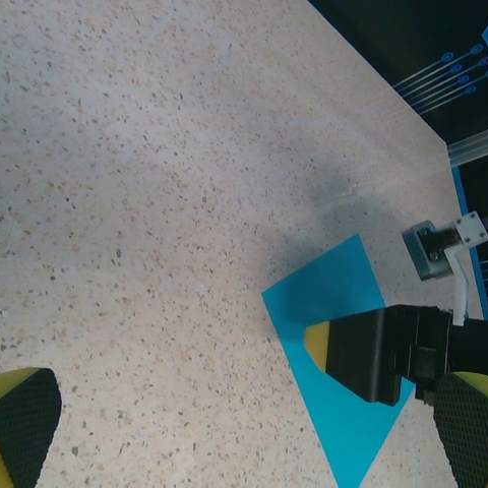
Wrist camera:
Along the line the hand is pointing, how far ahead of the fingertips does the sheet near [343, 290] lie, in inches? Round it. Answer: Close to 11 inches.
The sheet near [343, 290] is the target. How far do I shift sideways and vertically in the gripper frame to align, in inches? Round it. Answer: Move the gripper 4 inches right and 6 inches down.
